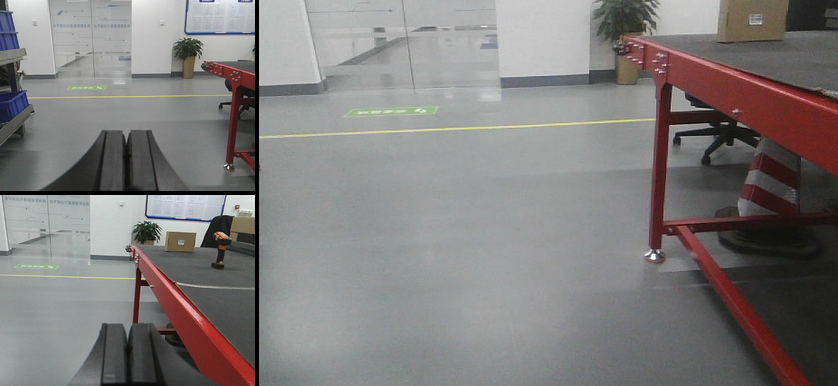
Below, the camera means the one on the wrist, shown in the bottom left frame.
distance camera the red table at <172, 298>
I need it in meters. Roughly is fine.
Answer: 0.71 m.
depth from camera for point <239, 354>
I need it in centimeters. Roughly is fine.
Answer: 36 cm.
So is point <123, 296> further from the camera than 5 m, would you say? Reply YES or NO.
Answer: NO.
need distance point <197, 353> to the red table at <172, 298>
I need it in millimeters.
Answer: 282 mm.
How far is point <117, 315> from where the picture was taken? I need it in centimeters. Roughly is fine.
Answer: 205 cm.
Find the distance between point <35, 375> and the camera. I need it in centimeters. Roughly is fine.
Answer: 126 cm.
